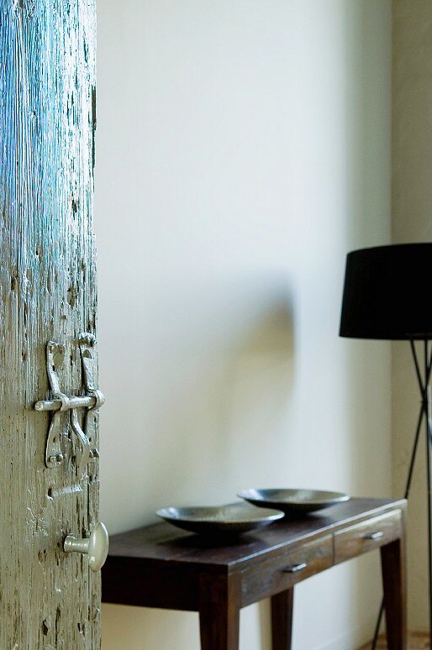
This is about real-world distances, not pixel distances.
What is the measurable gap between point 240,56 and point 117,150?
3.13 ft

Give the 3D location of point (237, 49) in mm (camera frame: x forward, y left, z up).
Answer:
(3834, -79, 1012)

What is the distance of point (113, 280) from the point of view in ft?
10.2

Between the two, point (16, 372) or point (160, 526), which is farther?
point (160, 526)

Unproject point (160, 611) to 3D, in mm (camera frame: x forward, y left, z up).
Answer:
(3323, 177, -924)

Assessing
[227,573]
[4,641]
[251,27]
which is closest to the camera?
[4,641]

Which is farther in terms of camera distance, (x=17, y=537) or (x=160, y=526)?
(x=160, y=526)

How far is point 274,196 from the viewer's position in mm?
4114

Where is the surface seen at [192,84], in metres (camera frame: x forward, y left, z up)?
(3.54, 0.08, 0.81)

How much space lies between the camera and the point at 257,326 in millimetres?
3978

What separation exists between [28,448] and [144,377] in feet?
5.71

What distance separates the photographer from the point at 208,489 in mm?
3627

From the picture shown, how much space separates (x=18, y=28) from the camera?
4.96 feet

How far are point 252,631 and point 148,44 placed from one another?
2.16 meters

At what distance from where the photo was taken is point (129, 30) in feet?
10.4

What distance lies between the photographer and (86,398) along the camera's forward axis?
63.8 inches

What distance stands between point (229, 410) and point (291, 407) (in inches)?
21.7

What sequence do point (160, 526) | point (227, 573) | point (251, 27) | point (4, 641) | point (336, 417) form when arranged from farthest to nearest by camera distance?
point (336, 417), point (251, 27), point (160, 526), point (227, 573), point (4, 641)

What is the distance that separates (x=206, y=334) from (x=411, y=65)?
237cm

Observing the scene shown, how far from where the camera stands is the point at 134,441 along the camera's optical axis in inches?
126

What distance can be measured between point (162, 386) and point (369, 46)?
2.48 meters

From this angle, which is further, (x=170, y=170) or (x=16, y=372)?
(x=170, y=170)

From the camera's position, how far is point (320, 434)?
178 inches
